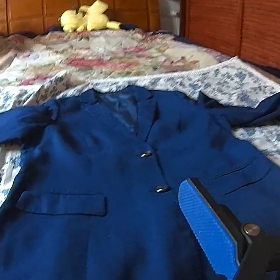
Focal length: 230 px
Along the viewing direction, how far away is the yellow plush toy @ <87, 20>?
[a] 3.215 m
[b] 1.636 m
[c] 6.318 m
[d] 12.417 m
[b] 1.636 m
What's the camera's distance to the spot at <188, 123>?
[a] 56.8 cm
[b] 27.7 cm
[a] 56.8 cm
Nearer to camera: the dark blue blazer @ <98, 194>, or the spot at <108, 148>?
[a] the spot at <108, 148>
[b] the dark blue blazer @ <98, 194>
[b] the dark blue blazer @ <98, 194>
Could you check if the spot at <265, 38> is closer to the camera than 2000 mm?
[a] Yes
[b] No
[a] Yes
